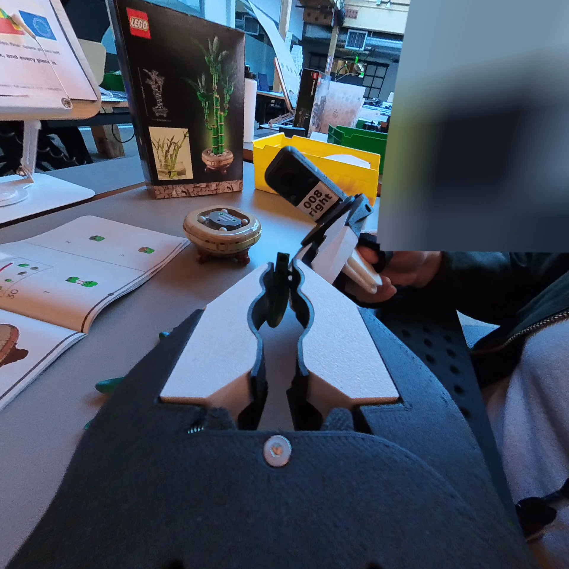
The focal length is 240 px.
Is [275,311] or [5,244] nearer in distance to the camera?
[275,311]

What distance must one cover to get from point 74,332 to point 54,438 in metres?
0.090

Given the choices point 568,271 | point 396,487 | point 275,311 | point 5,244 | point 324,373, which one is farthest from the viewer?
point 5,244

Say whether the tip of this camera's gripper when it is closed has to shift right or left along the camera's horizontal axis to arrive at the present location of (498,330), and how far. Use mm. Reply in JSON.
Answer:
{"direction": "right", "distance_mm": 253}

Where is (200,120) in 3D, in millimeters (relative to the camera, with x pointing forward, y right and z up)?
(432, -153, 298)

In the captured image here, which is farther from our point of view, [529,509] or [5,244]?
[5,244]

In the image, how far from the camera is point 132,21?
12.69 inches

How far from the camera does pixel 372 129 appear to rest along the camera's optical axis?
124.2cm

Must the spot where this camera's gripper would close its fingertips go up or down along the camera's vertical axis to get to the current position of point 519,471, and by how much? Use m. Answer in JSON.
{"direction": "down", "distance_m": 0.160}

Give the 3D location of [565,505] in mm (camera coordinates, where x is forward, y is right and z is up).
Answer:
(145, 171, -135)

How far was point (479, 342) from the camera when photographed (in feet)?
0.946

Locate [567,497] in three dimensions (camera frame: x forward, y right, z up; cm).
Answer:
(14.3, 16.9, -12.8)

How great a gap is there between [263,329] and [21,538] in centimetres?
19.4

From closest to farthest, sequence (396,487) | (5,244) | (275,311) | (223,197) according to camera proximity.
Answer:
1. (396,487)
2. (275,311)
3. (5,244)
4. (223,197)

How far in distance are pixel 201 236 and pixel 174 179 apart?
0.248 m

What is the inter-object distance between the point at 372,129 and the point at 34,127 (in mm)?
1342

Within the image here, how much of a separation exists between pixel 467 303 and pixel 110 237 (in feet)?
1.605

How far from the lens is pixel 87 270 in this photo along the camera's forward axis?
10.74 inches

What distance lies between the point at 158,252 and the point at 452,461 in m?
0.362

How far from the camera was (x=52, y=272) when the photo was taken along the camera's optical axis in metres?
0.256

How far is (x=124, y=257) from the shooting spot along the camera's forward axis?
1.024 feet

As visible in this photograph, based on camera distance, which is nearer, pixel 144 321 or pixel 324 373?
pixel 324 373

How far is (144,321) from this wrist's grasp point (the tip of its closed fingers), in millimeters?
175

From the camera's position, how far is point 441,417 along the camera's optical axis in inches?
2.34

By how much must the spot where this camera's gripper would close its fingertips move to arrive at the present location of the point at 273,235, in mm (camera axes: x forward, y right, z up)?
(271, -19, 73)

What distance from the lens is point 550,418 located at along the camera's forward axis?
0.600 feet

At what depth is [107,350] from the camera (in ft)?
0.695
